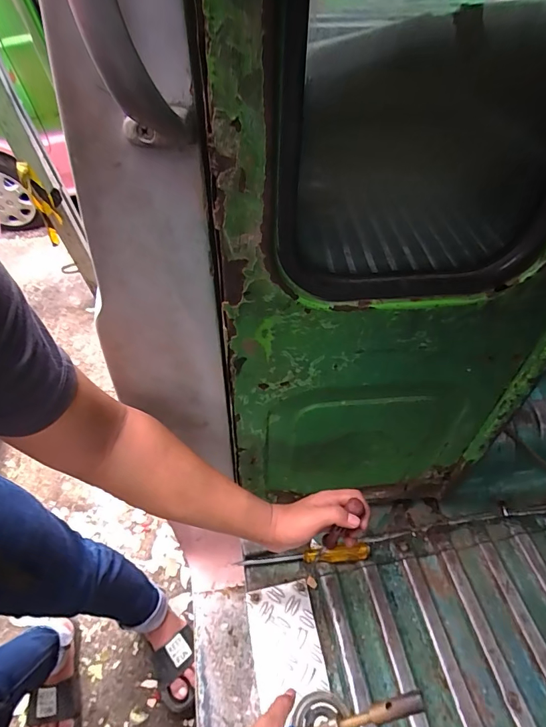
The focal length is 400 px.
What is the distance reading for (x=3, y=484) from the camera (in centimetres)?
56.6

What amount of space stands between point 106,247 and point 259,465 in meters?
0.374

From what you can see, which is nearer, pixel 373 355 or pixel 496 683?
pixel 373 355

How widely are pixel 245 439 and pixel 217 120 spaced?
0.384 m

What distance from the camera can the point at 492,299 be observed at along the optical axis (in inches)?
15.86

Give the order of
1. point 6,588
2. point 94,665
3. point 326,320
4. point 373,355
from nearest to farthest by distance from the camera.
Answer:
1. point 326,320
2. point 373,355
3. point 6,588
4. point 94,665

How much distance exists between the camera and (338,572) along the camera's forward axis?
2.232 ft

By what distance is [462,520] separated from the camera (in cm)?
73.4

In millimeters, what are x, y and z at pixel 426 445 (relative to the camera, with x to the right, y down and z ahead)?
(228, 121, 604)

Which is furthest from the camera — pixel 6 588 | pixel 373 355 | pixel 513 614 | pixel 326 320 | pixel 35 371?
pixel 513 614

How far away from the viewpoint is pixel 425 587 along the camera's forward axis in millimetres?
666

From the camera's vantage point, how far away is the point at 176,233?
0.358 metres

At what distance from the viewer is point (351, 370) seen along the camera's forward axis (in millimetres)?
463

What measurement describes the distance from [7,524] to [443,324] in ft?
1.939

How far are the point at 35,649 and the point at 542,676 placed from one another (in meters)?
0.886

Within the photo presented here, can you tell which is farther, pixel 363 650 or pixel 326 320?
pixel 363 650

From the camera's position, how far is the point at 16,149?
4.037ft

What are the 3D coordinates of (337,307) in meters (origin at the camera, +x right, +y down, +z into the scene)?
(0.063, -0.056, 0.392)

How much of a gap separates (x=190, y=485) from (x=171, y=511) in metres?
0.034

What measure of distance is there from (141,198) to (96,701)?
115.3cm

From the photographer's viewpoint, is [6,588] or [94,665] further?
[94,665]

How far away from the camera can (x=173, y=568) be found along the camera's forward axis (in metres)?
1.130

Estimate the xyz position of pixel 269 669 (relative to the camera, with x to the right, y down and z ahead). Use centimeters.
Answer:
(-0.4, 44.2, 59.8)
